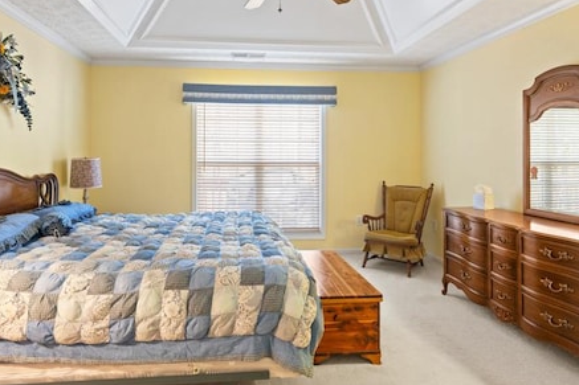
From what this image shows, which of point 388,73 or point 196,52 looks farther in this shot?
point 388,73

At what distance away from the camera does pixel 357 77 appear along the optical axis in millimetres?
5510

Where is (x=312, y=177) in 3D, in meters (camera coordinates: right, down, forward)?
(0.30, -0.22, 5.60)

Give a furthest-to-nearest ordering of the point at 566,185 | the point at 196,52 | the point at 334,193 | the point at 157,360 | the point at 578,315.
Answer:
the point at 334,193
the point at 196,52
the point at 566,185
the point at 578,315
the point at 157,360

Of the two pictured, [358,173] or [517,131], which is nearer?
[517,131]

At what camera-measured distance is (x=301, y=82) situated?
17.6 feet

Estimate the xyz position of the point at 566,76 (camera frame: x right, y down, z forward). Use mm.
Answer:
(2164, -927, 3238)

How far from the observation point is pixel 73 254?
2.47 m

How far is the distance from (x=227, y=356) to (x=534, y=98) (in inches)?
130

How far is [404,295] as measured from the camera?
4.10 metres

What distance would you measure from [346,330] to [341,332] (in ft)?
0.13

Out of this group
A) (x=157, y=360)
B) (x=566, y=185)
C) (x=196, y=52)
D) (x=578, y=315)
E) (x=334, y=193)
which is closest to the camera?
(x=157, y=360)

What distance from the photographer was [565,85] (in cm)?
327

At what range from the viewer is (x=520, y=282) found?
314cm

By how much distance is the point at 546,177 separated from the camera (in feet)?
11.6

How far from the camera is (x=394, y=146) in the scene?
18.6 ft

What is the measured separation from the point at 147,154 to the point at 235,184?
4.05 feet

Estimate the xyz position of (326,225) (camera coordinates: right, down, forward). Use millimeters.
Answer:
(492, 442, 5597)

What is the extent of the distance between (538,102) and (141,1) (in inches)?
150

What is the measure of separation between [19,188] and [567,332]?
423 centimetres

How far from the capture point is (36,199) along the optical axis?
3.57 meters

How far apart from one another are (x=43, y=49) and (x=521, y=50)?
4.58 m
